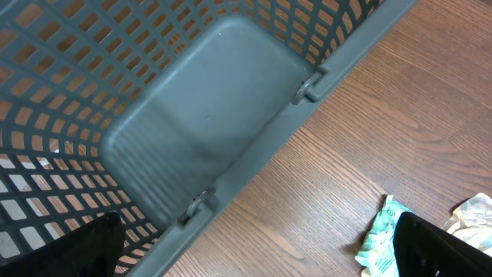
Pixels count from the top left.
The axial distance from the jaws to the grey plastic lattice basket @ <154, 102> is 14.1 inches.
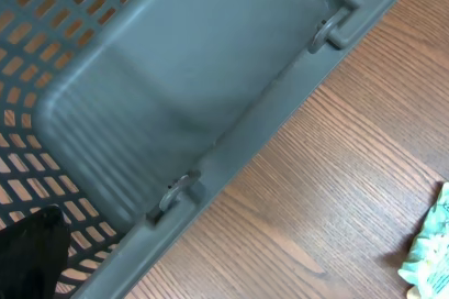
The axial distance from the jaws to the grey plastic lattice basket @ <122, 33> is 14.6 inches.
